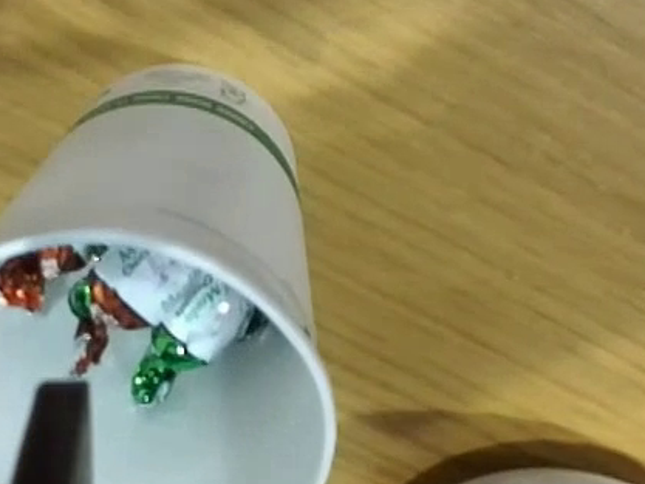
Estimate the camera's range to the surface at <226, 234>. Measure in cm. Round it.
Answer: 21 cm
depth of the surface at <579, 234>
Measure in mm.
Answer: 316 mm
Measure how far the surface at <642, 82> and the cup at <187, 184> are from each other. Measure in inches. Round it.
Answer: 5 in
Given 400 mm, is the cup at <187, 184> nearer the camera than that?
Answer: yes
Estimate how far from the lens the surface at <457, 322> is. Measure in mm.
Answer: 333 mm
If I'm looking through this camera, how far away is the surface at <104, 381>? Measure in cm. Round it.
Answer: 27 cm
